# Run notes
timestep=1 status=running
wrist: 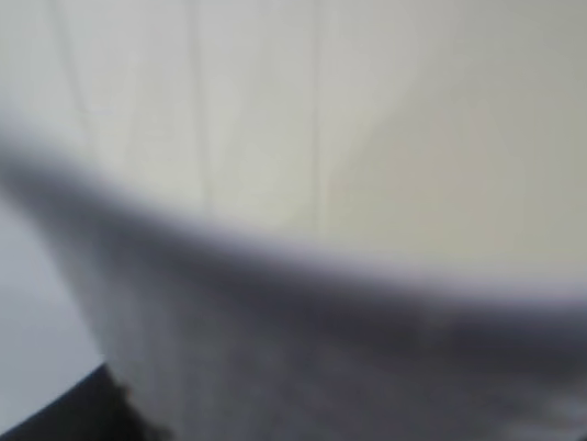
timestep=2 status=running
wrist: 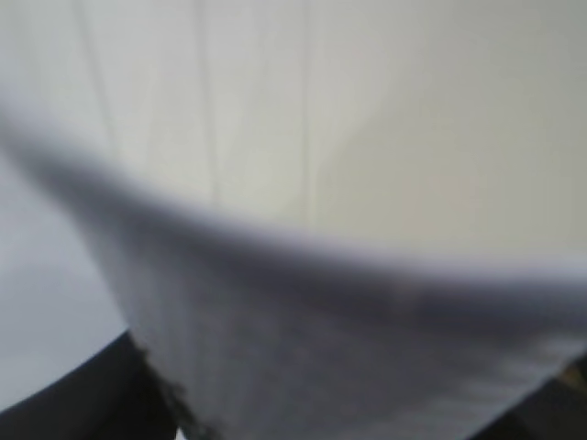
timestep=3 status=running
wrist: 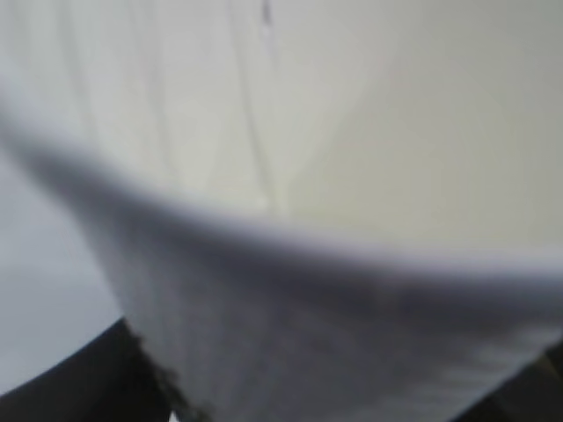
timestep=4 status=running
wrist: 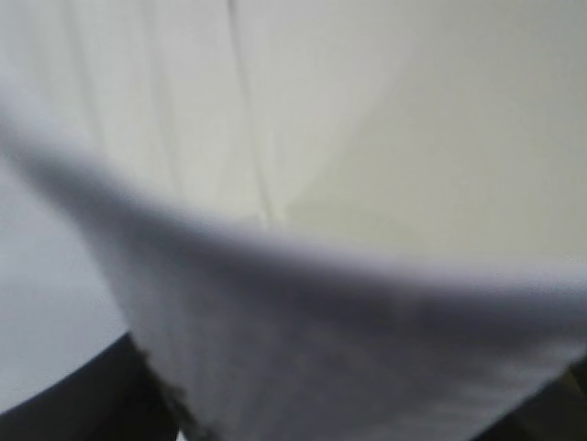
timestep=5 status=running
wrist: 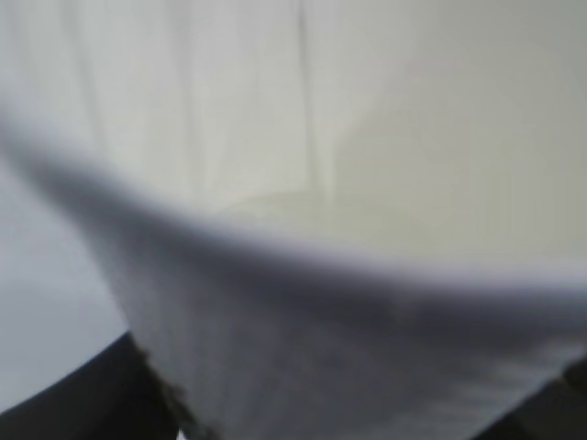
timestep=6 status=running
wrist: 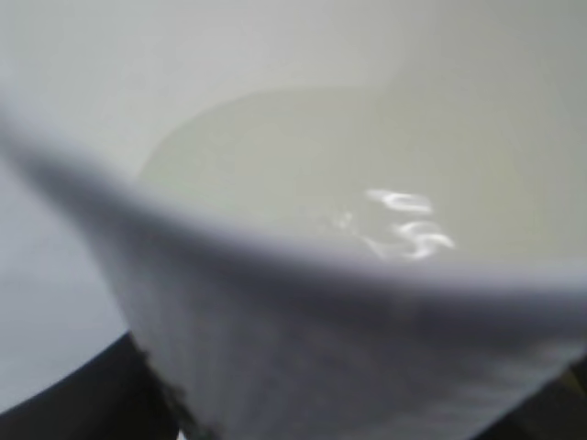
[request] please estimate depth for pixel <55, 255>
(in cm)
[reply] 36.7 cm
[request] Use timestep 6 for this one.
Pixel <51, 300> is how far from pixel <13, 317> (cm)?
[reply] 2.5 cm
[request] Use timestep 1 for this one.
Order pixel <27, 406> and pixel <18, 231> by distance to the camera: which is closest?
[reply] pixel <27, 406>
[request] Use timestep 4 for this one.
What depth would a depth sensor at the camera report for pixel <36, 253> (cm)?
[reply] 36.9 cm
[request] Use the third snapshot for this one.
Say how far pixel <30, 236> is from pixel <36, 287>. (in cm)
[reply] 5.9 cm
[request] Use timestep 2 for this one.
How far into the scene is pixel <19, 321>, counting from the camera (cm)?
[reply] 32.2 cm
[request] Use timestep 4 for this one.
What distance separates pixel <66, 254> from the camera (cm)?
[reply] 37.3 cm
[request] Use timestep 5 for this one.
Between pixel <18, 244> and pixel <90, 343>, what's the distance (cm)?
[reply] 12.1 cm
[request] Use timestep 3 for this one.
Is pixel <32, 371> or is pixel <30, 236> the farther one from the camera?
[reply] pixel <30, 236>
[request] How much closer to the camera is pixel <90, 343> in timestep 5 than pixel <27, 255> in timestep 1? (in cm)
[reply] 6.5 cm
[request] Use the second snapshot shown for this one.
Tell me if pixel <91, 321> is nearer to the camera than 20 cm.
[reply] no
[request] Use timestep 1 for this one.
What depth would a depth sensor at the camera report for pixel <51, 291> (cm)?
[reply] 37.1 cm
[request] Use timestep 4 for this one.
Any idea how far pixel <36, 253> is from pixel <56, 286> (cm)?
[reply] 4.0 cm
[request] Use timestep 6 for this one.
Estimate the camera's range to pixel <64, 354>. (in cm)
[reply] 30.6 cm
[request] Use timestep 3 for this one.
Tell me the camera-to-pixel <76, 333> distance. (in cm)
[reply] 32.3 cm
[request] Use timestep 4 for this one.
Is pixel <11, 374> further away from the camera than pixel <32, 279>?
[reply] no
